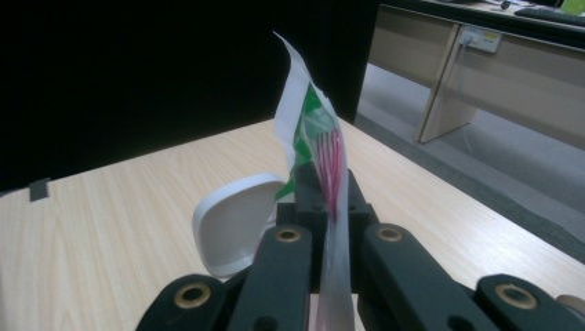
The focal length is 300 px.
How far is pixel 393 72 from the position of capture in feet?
5.747

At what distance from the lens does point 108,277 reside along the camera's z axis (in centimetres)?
32.9

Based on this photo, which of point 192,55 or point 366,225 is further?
point 192,55

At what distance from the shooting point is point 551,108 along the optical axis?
4.230ft

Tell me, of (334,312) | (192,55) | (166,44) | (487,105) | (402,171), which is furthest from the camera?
(487,105)

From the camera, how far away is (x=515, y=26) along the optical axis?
1.077 meters

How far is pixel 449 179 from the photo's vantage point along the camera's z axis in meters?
1.549

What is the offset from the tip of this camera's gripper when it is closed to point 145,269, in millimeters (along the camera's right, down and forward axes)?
(-176, 112, 227)

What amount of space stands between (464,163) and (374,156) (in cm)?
139.3

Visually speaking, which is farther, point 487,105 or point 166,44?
point 487,105

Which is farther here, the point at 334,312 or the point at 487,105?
the point at 487,105

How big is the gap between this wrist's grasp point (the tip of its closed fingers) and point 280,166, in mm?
396

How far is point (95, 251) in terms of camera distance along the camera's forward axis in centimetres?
35.5

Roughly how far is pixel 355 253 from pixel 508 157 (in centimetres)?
209.5

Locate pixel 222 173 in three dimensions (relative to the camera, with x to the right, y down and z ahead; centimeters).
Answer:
(-11.1, 1.3, 48.3)

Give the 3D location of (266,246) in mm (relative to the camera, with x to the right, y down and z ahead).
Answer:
(-6, 18, 67)

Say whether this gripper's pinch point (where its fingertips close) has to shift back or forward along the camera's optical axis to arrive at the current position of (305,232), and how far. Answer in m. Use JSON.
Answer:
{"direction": "back", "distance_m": 0.040}

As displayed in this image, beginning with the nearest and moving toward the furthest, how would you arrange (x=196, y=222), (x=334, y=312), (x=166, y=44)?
(x=334, y=312), (x=196, y=222), (x=166, y=44)

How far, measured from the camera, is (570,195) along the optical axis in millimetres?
1517

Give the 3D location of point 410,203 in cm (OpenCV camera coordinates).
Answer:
(17.9, 5.8, 45.4)

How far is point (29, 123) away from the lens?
62.4 centimetres

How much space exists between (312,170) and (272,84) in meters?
0.921

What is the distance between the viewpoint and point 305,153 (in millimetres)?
112

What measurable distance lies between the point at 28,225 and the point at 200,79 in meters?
0.543

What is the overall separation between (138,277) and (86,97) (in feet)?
1.690

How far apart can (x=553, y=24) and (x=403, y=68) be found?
0.741 meters

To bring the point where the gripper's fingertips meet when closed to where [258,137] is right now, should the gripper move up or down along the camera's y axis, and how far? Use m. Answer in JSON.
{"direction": "up", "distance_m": 0.060}
